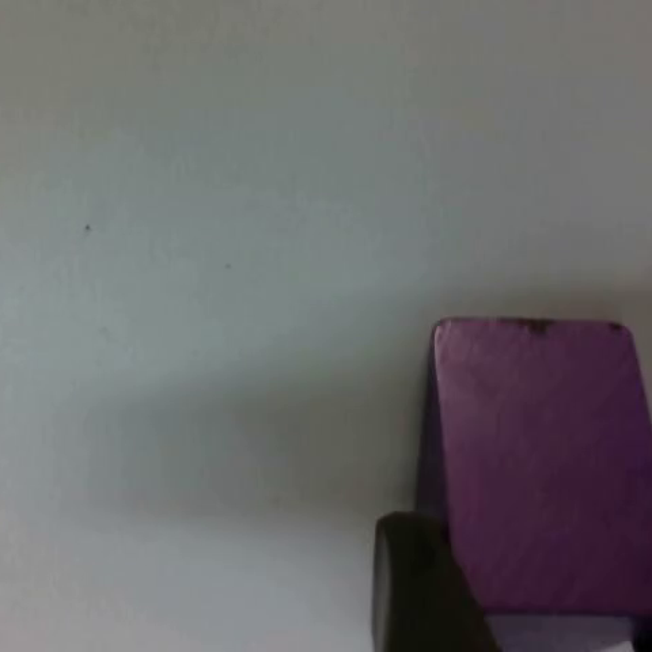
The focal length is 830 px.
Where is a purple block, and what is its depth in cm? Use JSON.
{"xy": [538, 465], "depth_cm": 11.9}
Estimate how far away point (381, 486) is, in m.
0.137
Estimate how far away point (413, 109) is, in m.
0.120
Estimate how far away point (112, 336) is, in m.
0.129
